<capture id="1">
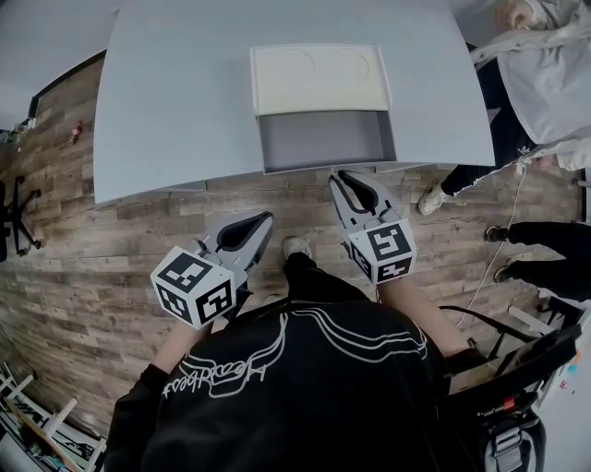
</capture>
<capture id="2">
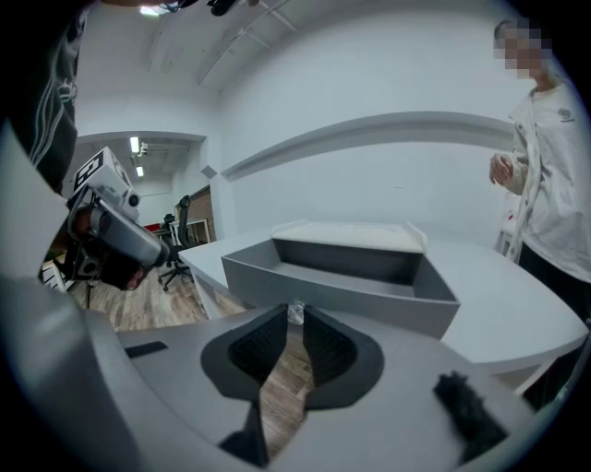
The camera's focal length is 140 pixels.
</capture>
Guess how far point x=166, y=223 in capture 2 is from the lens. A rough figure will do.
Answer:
407 cm
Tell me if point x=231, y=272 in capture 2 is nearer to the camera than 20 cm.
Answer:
yep
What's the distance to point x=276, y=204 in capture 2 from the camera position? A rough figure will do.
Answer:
152 cm
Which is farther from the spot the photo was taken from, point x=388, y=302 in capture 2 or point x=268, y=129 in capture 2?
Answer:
point x=268, y=129 in capture 2
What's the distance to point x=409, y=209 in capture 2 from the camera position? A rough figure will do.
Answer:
80 cm
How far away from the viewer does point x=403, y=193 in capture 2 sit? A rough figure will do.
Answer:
80 cm
